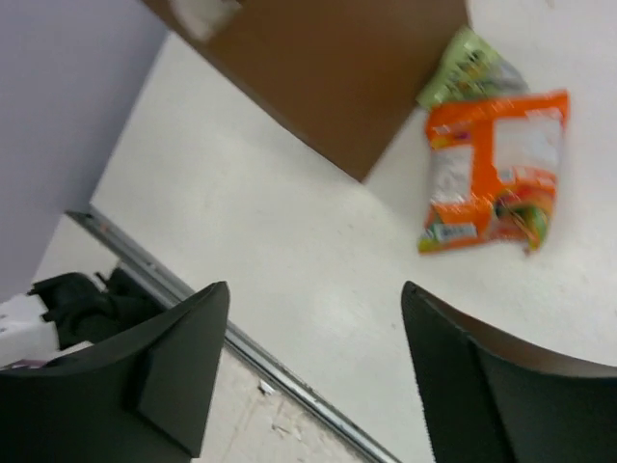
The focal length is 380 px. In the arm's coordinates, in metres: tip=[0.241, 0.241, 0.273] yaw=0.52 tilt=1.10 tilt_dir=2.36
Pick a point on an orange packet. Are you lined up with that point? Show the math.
Orange packet: pixel (496, 156)
Going straight down, the gripper lands at: (438, 293)
Error right in the picture ≈ 0.065 m
Error up in the picture ≈ 0.123 m
Picture right, in the arm's axes = (cos(yaw), sin(yaw)) = (cos(0.52), sin(0.52)) = (0.868, 0.497)
Picture up, in the arm's axes = (-sin(yaw), cos(yaw)) = (-0.497, 0.868)
Move = error right · picture right + error up · picture up = 0.065 · (0.868, 0.497) + 0.123 · (-0.497, 0.868) = (-0.005, 0.139) m
Goal = tip + move = (0.241, 0.241) + (-0.005, 0.139) = (0.236, 0.380) m
Distance to move = √((-0.005)² + 0.139²) = 0.139 m
Lined up (within 0.02 m)? 0.139 ≥ 0.02, so no
